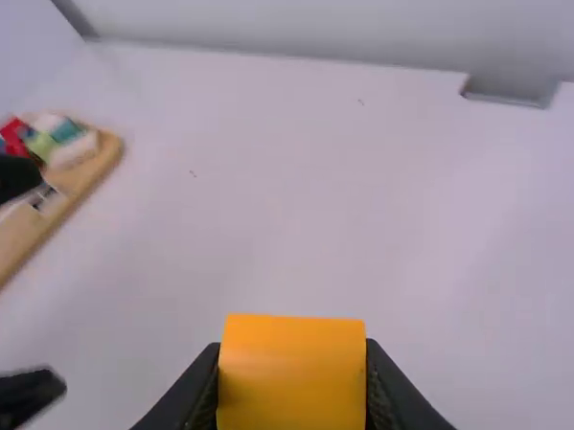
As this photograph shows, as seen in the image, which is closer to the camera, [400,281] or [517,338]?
[517,338]

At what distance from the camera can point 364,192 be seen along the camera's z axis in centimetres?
28.5

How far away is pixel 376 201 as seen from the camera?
27.8cm

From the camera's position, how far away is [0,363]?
12.47 inches

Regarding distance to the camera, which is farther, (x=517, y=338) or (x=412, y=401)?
(x=517, y=338)

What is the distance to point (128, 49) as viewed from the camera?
2.043ft

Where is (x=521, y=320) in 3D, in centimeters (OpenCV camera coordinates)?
(12.7, 5.7, 20.0)

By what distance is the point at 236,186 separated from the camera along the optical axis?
0.340m

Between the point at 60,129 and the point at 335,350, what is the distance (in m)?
0.509

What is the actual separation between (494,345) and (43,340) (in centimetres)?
34.1

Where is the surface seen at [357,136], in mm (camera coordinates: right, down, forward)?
(60, -67, 322)

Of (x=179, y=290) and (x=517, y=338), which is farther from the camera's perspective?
(x=179, y=290)

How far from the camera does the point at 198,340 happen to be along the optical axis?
26.2cm

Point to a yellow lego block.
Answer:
(291,377)

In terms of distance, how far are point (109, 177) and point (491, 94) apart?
38.6cm

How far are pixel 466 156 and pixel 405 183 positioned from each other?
0.047 meters

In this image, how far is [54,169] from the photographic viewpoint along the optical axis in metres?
0.459

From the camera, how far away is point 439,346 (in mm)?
207
